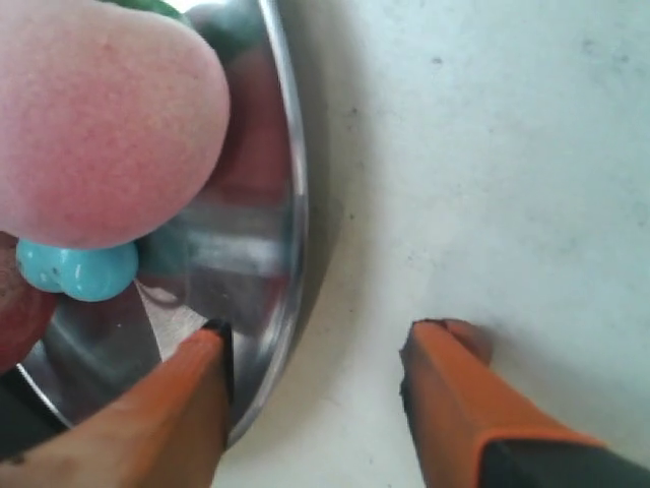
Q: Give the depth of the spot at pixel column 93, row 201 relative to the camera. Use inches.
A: 4.5 inches
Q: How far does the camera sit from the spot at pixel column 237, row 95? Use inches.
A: 5.6 inches
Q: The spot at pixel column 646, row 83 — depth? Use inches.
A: 3.6 inches
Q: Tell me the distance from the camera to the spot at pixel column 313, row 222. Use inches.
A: 5.7 inches
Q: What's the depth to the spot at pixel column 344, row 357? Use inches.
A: 5.8 inches
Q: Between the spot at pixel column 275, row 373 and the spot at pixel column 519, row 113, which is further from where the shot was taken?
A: the spot at pixel column 275, row 373
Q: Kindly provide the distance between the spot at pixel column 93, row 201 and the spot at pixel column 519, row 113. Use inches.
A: 3.7 inches
